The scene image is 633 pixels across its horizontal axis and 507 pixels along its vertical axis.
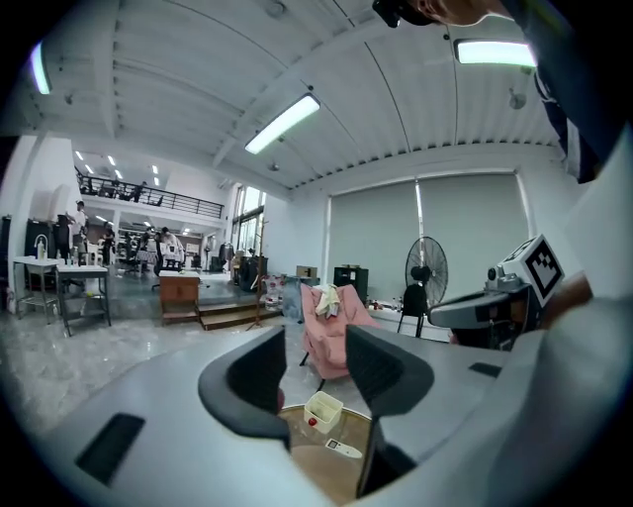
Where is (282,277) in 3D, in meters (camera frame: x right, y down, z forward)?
(-0.734, 0.539, 3.197)

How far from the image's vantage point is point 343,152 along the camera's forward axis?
2.237m

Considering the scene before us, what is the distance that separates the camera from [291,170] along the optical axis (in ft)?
9.392

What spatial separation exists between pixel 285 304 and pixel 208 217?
4.558 meters

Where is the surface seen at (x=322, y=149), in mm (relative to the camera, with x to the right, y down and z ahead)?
(116, -1723, 2177)

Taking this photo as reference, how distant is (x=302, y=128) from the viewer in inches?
68.38

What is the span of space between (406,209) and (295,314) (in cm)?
272.9

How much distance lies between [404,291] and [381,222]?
49.72 inches

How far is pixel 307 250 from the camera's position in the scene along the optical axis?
3291mm

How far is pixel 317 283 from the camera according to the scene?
9.658 ft

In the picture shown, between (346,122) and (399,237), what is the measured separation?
1.923 m

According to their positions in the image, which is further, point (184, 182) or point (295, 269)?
point (184, 182)

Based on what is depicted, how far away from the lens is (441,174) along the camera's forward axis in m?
1.833

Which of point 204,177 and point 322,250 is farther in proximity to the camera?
point 204,177

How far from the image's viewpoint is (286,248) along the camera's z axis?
373.7 centimetres

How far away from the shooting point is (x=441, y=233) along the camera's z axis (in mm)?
1931

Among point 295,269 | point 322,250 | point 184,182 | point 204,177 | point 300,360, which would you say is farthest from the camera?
point 204,177

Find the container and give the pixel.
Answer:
(324, 410)
